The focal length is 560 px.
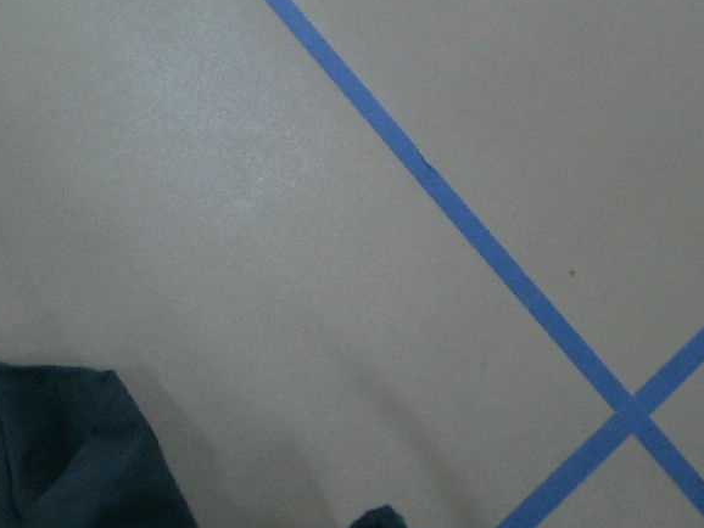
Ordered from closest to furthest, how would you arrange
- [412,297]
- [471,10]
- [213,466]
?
[213,466] → [412,297] → [471,10]

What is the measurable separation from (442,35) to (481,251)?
0.105m

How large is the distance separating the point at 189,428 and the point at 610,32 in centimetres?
26.1

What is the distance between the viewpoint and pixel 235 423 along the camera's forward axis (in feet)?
0.705

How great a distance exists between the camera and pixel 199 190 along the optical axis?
0.237m

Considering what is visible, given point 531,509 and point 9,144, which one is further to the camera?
point 9,144

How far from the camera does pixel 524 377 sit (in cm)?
22.6

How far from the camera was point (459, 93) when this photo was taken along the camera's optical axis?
0.256 meters

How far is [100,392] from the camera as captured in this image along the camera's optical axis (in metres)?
0.209

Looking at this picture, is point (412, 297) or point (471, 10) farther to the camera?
point (471, 10)

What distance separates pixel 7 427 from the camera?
199mm

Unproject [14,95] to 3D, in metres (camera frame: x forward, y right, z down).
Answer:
(0.241, -0.145, -0.072)

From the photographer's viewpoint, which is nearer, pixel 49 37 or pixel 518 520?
pixel 518 520

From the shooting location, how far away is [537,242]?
241 millimetres

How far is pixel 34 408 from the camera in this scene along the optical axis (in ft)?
0.668

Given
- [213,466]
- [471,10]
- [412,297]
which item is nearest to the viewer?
[213,466]

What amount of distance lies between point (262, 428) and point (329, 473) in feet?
0.100

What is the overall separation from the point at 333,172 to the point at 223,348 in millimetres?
87

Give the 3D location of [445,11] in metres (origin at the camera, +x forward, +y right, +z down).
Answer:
(0.266, 0.044, -0.120)

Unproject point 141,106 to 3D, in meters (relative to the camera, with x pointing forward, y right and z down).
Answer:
(0.244, -0.091, -0.068)

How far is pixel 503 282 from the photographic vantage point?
9.27 inches

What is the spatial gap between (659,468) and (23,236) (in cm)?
26.9

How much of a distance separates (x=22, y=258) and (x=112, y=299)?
0.040 meters
